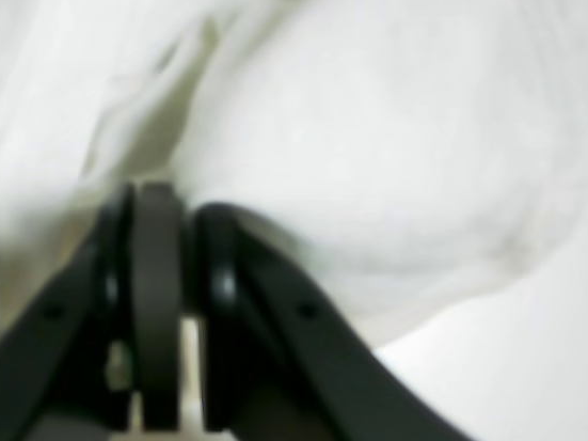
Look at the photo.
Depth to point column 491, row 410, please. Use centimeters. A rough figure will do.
17
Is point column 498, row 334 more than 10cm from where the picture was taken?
yes
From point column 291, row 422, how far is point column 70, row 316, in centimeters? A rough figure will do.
3
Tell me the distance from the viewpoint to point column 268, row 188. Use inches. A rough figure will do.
4
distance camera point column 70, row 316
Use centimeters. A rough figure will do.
8
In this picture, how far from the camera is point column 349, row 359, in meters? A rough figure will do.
0.07
